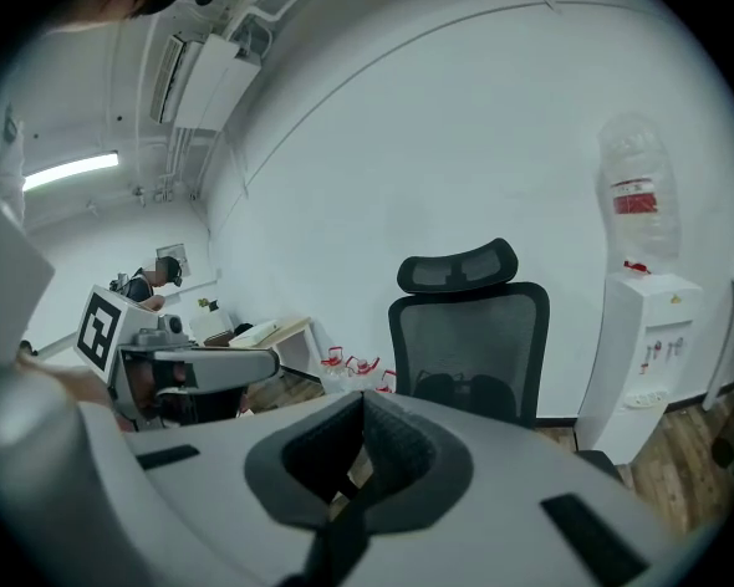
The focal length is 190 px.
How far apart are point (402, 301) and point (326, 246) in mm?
678

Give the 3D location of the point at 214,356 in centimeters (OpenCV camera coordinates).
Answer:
(-11.5, 4.7, 11.4)

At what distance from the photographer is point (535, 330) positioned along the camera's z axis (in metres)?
0.420

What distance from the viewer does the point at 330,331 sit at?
53.51 inches

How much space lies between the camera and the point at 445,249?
78.3 cm

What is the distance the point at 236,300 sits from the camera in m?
2.334

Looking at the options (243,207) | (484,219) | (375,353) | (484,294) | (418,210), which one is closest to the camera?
(484,294)

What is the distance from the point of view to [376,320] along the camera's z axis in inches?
43.09

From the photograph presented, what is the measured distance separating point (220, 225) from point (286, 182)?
5.450ft

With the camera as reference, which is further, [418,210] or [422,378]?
[418,210]

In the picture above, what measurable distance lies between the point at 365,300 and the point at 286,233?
0.824 meters

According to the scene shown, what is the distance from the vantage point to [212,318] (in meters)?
1.197

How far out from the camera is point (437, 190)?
2.405 feet

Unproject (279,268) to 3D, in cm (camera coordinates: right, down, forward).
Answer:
(-74.8, -22.2, 151.2)

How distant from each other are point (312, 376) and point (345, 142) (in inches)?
79.05

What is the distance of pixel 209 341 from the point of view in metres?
1.074

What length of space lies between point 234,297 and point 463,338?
9.448 feet

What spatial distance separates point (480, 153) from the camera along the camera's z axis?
589 mm

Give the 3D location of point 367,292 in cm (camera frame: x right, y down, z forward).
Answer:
(0.4, -0.4, 107.8)

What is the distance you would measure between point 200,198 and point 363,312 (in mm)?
3379

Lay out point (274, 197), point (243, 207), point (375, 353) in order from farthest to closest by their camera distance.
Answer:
point (243, 207)
point (274, 197)
point (375, 353)

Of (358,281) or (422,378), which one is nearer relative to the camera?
(422,378)

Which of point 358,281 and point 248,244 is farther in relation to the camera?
point 248,244
